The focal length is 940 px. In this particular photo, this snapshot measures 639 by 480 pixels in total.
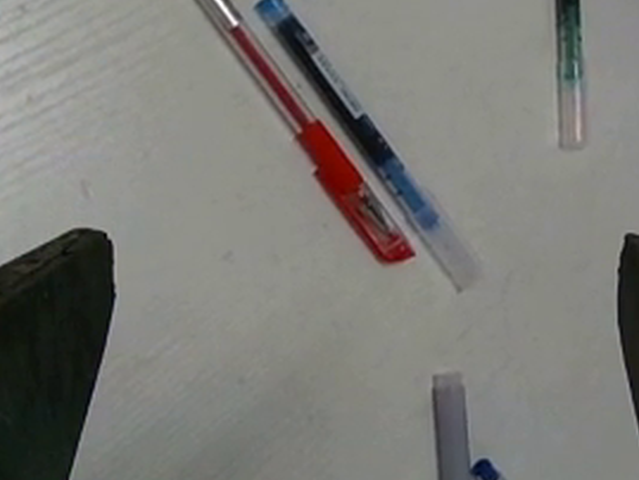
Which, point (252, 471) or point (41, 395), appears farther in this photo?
point (252, 471)

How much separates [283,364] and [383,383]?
0.043 meters

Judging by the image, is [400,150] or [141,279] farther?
[400,150]

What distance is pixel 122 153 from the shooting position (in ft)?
1.061

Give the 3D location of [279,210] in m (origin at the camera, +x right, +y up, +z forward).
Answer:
(-0.015, 0.011, 0.349)

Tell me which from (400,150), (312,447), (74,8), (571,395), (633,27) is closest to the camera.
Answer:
(74,8)

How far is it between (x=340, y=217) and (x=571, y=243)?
118 millimetres

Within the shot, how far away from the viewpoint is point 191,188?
0.334 meters

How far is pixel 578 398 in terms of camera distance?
410mm

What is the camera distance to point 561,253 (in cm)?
41.2

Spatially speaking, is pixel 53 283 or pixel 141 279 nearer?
pixel 53 283

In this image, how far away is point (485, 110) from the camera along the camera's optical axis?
15.68 inches

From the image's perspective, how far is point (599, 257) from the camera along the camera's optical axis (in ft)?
1.386

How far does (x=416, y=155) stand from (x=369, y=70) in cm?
4.0

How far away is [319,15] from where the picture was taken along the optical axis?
36.3 centimetres

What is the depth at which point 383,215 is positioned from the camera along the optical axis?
36.4cm

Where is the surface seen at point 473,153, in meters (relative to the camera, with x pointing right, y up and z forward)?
(0.066, 0.037, 0.393)

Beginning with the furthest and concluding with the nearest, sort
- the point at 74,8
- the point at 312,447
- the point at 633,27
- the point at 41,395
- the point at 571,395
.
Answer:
the point at 633,27 → the point at 571,395 → the point at 312,447 → the point at 74,8 → the point at 41,395

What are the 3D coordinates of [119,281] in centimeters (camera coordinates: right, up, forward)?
(-6.6, -1.3, 32.0)

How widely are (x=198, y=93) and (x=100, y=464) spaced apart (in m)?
0.129

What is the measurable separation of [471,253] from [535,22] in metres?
0.115

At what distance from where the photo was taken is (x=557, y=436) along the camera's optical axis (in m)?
0.402

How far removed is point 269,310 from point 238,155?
0.057m
